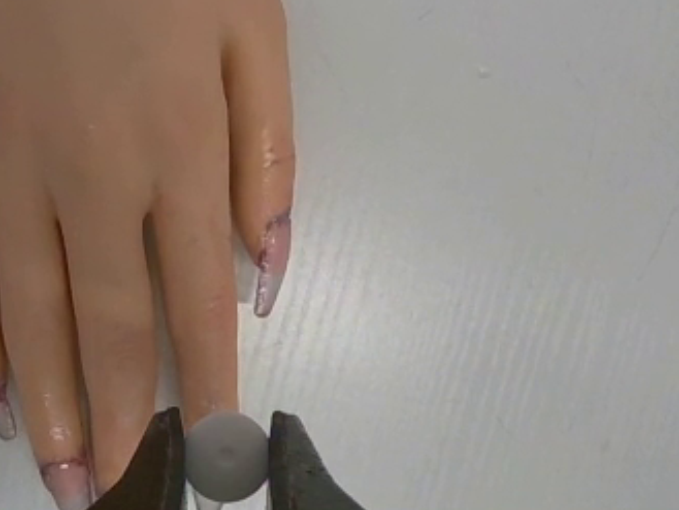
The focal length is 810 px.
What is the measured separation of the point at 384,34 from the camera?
8.47 inches

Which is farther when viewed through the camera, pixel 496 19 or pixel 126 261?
pixel 496 19

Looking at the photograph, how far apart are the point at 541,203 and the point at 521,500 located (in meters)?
0.09

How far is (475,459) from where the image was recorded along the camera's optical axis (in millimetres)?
238

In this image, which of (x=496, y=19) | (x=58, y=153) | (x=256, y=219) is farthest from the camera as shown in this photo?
(x=496, y=19)

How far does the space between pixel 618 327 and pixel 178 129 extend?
0.498ft

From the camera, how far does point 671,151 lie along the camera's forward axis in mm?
251

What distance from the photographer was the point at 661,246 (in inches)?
9.99

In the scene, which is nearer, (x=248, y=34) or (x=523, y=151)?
(x=248, y=34)

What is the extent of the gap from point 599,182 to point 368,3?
0.09 m

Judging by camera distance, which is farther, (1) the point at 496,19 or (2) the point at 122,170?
(1) the point at 496,19

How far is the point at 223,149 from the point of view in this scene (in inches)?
6.87

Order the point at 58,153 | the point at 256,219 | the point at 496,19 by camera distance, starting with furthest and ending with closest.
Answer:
the point at 496,19
the point at 256,219
the point at 58,153

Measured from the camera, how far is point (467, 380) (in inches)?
9.22

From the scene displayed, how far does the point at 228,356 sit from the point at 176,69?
0.211ft

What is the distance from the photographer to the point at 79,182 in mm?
160

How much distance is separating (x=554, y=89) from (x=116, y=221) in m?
0.13

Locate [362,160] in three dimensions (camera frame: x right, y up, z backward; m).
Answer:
(0.005, 0.024, -0.216)

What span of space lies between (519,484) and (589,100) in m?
0.11

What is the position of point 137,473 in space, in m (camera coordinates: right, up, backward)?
(-0.028, -0.030, -0.107)

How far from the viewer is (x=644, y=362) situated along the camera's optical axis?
0.26 meters

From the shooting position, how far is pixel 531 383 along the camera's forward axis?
24.2cm

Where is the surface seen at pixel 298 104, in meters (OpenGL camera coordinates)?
(-0.011, 0.037, -0.208)
